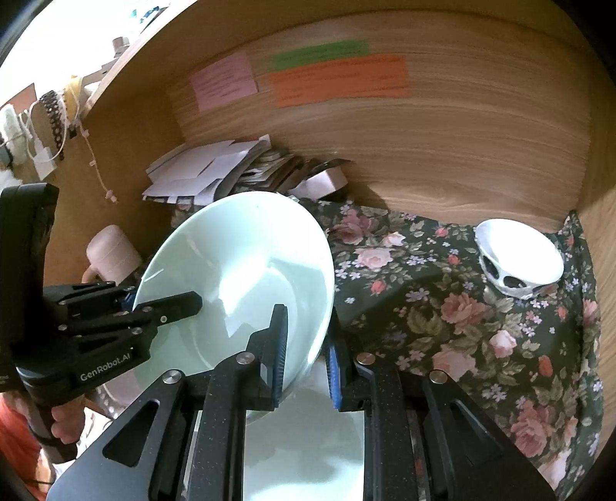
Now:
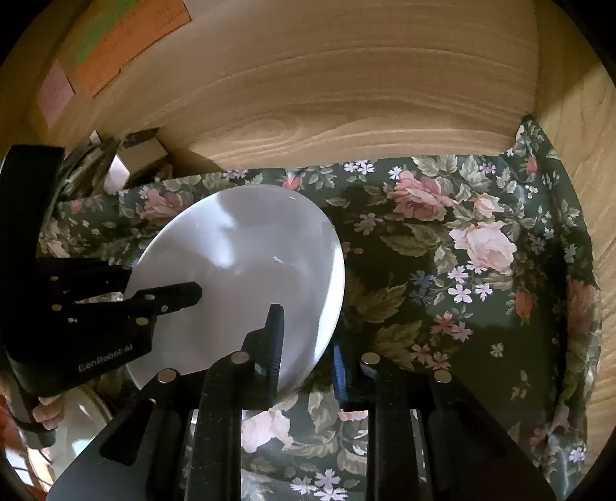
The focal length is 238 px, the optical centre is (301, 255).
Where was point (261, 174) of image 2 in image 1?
[423, 221]
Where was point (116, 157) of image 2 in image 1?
[324, 172]
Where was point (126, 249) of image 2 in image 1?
hidden
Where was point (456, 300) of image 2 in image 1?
[533, 304]
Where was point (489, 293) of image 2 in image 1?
[546, 304]
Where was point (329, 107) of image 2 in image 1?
[474, 190]
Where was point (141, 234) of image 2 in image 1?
hidden
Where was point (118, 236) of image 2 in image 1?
hidden
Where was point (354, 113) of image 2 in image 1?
[485, 197]
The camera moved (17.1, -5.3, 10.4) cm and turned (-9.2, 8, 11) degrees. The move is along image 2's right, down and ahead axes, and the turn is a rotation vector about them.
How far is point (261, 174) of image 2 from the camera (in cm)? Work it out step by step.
Match in image 1: (423, 221)
Lens distortion: too large to triangulate
Depth by eye ≈ 25.1 cm
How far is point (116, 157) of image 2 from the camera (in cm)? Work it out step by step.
Match in image 1: (324, 172)
Lens distortion: too large to triangulate
Depth by eye ≈ 19.1 cm
